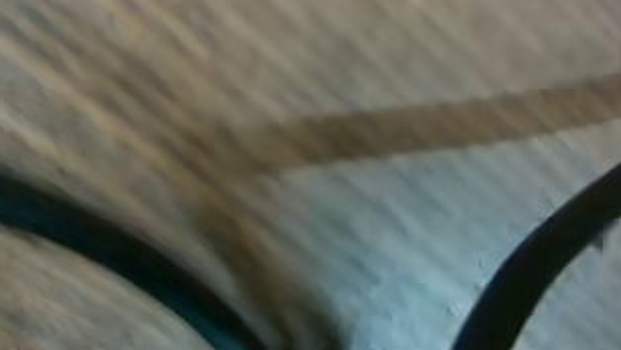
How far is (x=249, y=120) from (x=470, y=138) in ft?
0.103

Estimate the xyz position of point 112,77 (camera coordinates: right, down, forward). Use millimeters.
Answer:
(-25, -12, 80)

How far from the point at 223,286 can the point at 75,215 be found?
0.075 feet

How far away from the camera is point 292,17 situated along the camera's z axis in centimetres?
8.4

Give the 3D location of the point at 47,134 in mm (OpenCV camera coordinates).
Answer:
(-33, -5, 79)

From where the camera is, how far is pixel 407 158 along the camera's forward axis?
9.4 centimetres

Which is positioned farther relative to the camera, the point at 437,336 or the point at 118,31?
the point at 437,336

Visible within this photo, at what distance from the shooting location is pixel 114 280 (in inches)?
3.43

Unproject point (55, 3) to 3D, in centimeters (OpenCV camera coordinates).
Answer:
(-3.1, -2.1, 7.5)

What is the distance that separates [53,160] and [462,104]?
0.055 metres

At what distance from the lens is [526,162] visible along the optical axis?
0.326 ft

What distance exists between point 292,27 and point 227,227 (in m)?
0.028

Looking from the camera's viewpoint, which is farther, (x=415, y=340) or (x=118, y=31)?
(x=415, y=340)

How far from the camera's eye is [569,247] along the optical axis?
3.45 inches

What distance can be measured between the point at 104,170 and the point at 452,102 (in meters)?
0.048

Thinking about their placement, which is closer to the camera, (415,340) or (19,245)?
(19,245)

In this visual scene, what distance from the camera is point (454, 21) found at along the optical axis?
90mm

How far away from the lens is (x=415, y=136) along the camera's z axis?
3.68 inches

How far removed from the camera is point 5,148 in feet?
0.257

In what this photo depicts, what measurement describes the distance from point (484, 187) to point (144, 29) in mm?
53

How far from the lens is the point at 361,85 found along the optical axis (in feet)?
0.292
